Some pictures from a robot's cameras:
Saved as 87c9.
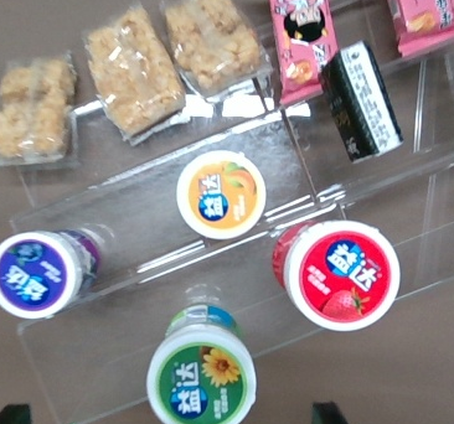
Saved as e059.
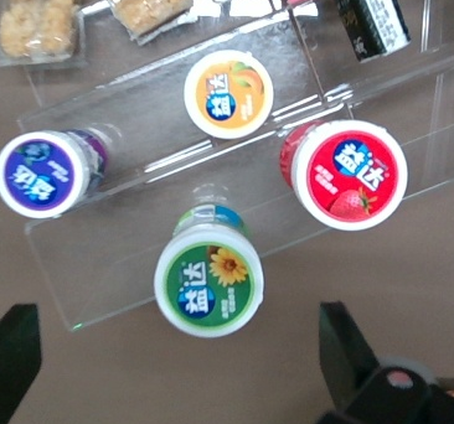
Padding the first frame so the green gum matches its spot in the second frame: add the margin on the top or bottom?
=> Bottom.
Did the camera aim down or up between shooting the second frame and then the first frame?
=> Up.
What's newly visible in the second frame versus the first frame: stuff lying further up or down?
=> Down.
